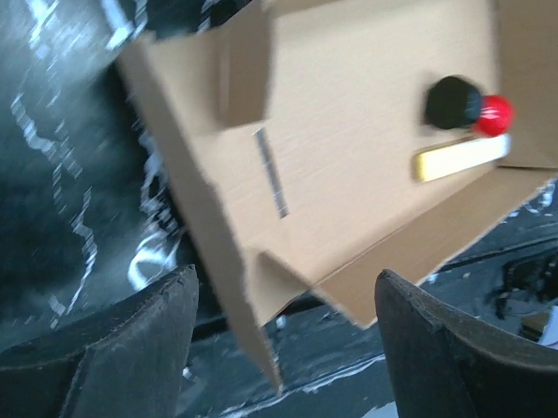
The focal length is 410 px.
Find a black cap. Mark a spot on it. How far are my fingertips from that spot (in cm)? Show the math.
Where the fingertips would meet: at (284, 277), depth ≈ 14.9 cm
Black cap: at (454, 102), depth ≈ 30.6 cm
Forward = object depth − fingertip depth = 30.6 − 14.9 = 15.7 cm
Right of the fingertips ≈ 12.6 cm
Down from the fingertips ≈ -11.4 cm
Total distance = √(forward² + right² + down²) = √(15.7² + 12.6² + (-11.4)²) = 23.1 cm
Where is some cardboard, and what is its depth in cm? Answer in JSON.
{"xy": [255, 114], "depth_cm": 21.0}
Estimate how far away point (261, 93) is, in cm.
20.0
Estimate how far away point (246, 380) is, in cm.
28.6
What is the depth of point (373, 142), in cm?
30.4
